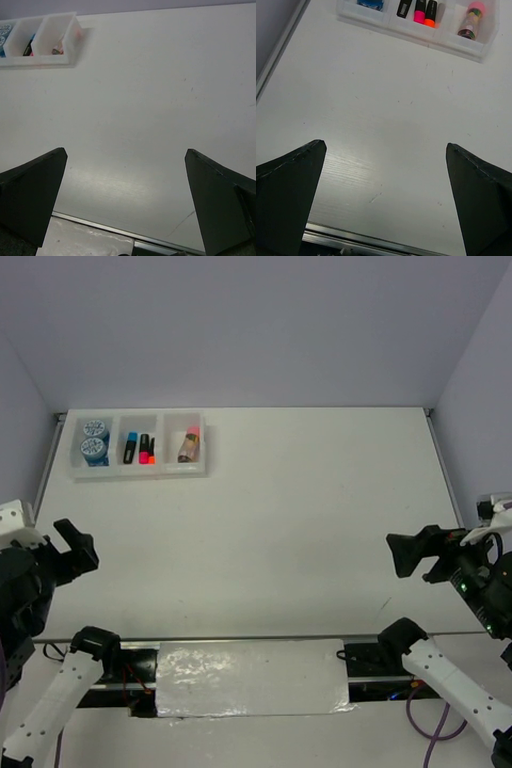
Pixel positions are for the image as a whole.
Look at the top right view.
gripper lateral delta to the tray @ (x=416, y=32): right: 2.1 in
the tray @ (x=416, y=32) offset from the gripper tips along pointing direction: 15.7 in
